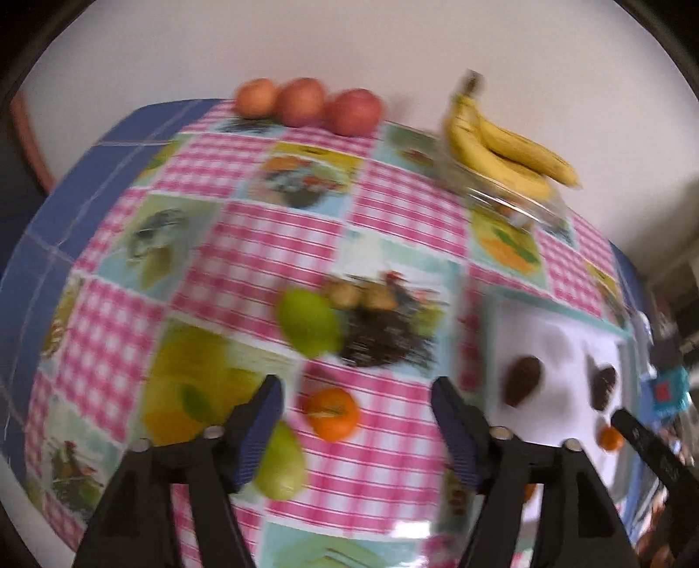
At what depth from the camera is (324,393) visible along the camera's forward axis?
0.535 feet

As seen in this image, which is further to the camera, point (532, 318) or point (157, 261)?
point (532, 318)

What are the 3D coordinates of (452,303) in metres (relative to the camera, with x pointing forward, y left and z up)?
(0.232, -0.089, 0.004)

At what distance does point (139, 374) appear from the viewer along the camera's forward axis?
0.529ft

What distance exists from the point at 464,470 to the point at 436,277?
0.617ft

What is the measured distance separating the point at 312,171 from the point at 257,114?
0.165 m

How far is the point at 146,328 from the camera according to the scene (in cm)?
17.7

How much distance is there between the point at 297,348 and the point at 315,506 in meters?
0.116

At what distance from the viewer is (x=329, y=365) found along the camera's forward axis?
0.638 feet

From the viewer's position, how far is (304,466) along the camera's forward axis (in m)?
0.139

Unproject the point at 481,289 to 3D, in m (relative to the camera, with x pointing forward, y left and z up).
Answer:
(0.240, -0.124, 0.018)

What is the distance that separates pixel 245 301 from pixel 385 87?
378mm

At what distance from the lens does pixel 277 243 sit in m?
0.228

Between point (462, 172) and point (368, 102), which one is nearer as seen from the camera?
point (462, 172)

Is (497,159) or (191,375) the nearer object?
(191,375)

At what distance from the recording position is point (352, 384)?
191 millimetres

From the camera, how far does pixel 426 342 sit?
0.702 feet
